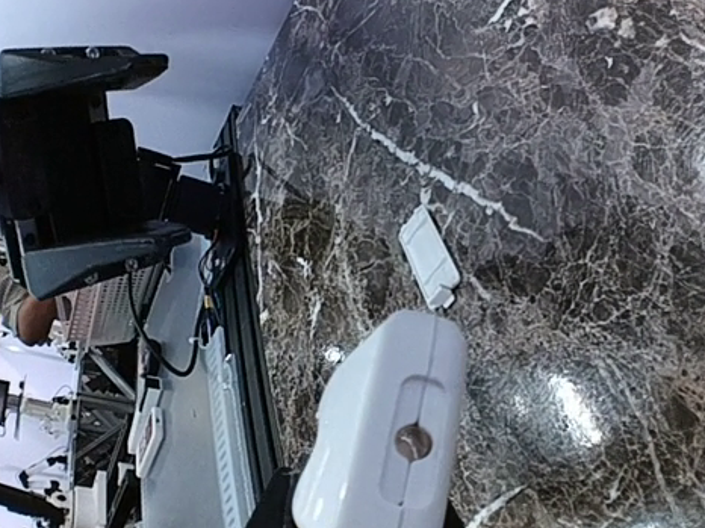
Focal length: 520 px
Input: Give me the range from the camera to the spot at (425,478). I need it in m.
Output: 0.07 m
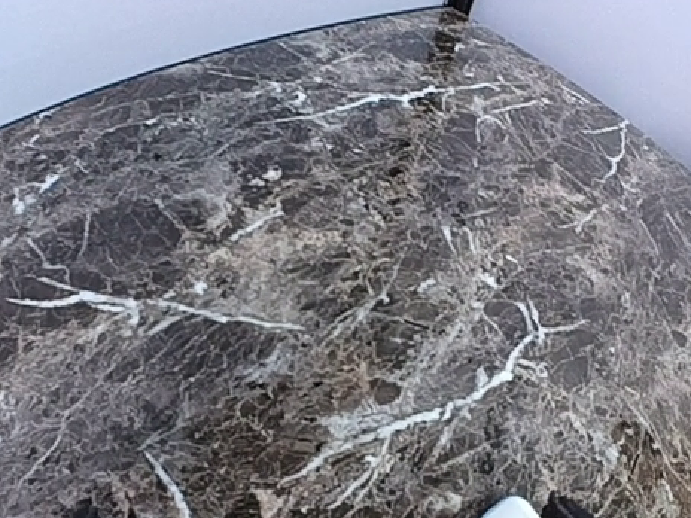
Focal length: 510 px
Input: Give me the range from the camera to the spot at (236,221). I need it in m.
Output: 0.32 m
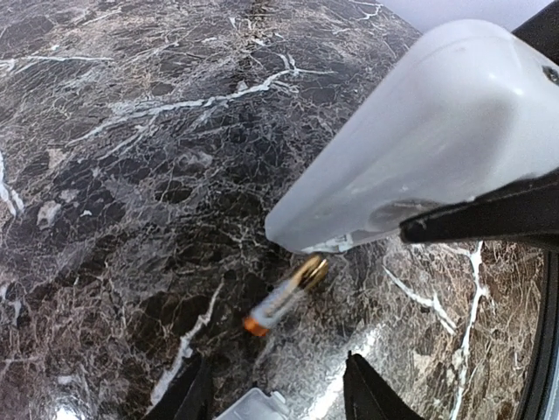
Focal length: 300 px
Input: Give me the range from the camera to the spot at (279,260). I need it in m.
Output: 0.15 m
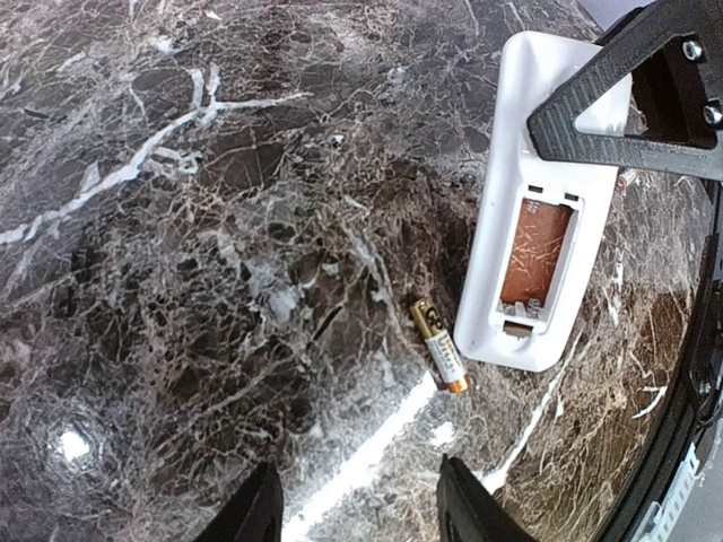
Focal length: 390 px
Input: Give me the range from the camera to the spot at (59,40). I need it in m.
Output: 0.13 m
